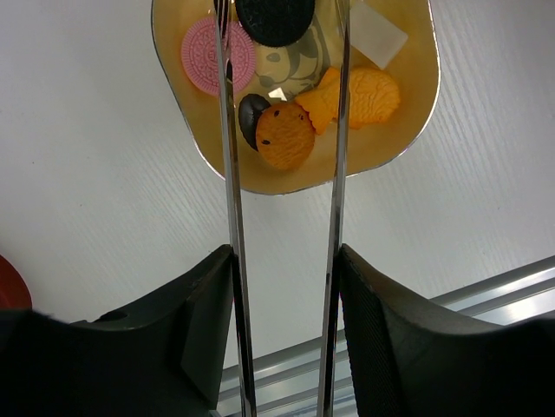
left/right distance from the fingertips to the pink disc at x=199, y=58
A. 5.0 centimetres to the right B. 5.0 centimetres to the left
B
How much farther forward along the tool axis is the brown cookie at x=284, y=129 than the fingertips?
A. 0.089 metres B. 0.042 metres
A
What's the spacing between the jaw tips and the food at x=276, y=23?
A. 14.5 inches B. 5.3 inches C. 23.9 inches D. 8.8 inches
B
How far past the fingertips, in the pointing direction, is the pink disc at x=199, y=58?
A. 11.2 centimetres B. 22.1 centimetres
A
